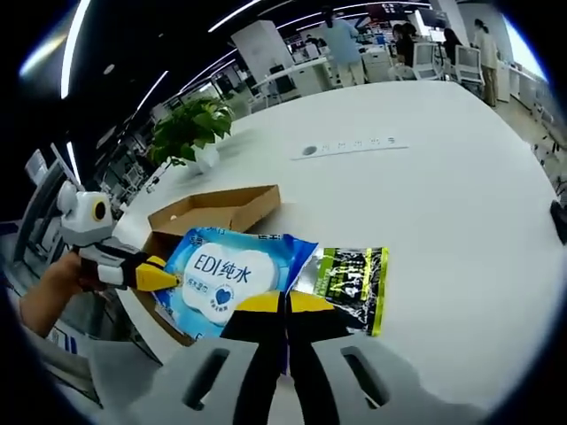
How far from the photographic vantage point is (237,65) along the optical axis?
4.374m

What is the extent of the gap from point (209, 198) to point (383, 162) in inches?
16.32

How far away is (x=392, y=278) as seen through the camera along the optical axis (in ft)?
0.654

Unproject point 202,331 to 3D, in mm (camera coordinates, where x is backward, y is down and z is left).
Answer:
(-124, 105, 70)

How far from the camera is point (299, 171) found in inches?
16.86

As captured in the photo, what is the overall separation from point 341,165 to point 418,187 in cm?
17.2

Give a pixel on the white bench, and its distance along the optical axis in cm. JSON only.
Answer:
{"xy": [443, 176], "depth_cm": 24.6}

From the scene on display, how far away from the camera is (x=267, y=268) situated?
141mm

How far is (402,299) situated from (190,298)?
0.778 ft

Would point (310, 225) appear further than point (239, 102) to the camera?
No

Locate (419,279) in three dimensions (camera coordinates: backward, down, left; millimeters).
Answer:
(-179, 89, -171)

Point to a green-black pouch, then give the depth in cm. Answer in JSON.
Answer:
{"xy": [350, 276], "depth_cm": 22.7}

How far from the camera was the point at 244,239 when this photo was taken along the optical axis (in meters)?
0.171

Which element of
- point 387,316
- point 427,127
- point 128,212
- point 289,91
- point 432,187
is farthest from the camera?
point 289,91

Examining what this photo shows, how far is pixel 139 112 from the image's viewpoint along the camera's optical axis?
4.220 m

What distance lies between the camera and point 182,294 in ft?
0.509

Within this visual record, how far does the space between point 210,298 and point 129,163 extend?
6.816 meters

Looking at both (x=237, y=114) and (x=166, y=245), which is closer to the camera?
(x=166, y=245)

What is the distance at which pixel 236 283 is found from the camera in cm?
14.3
